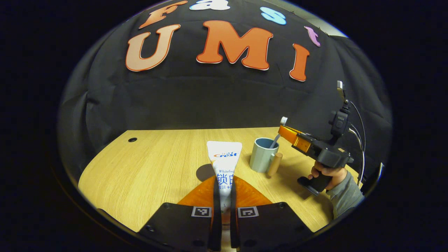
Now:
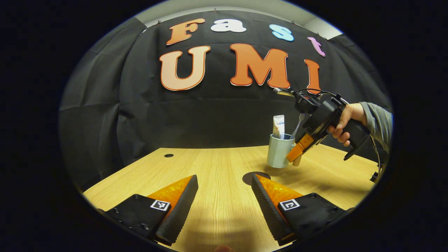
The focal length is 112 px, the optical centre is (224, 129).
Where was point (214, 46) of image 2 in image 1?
[185, 24]
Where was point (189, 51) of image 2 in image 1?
[158, 31]
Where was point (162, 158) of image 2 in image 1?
[126, 143]
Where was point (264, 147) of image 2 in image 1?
[233, 130]
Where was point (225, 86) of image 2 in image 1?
[191, 64]
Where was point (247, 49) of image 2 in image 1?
[223, 26]
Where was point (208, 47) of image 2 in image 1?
[178, 25]
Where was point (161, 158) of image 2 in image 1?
[125, 143]
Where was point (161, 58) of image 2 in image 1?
[129, 41]
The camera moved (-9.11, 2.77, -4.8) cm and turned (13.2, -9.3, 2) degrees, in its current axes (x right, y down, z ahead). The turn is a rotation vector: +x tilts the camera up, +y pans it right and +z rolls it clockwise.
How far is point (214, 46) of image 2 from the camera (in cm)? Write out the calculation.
Same point in image 1: (185, 24)
Lens distortion: too large to triangulate
Depth by eye ≈ 45.0 cm
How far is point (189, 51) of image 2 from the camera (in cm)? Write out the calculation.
Same point in image 1: (158, 31)
Lens distortion: too large to triangulate
Depth by eye ≈ 44.6 cm
